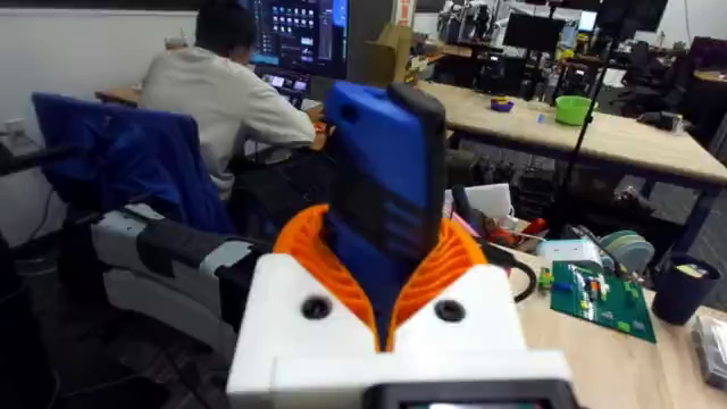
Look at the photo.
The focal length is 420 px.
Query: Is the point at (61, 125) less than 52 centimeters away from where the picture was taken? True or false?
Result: false
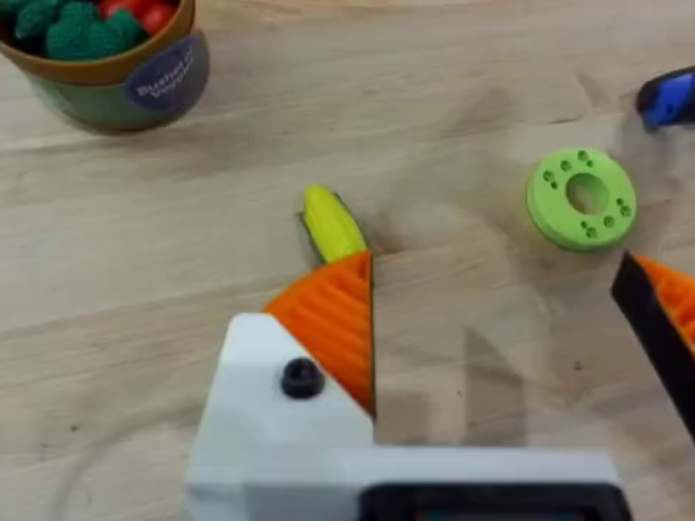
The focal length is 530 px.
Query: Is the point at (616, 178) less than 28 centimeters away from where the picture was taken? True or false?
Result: false
